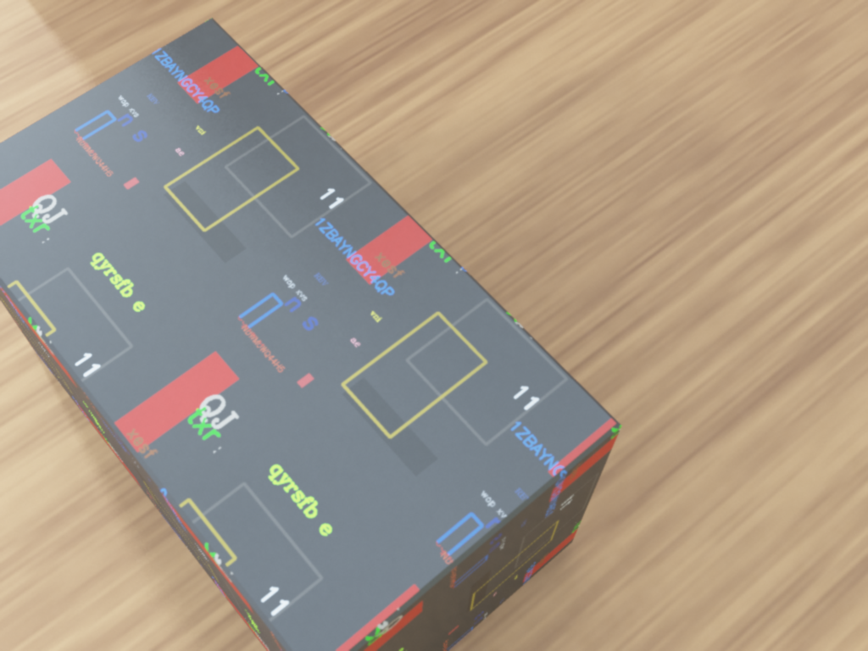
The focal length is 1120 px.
what is distance of the point at (325, 273) to the camera
A rough figure will do. Answer: Depth: 21 centimeters.
what is distance of the point at (330, 487) to the camera
A rough figure will do. Answer: Depth: 19 centimeters.
what is distance of the point at (840, 630) to the camera
A rough figure will do. Answer: Depth: 25 centimeters.
what is distance of the point at (10, 272) to the camera
A rough figure will do. Answer: Depth: 21 centimeters.
what is distance of the point at (218, 384) to the camera
A rough figure will do. Answer: Depth: 20 centimeters.
what is distance of the point at (836, 286) to the camera
A rough figure will do. Answer: Depth: 29 centimeters.
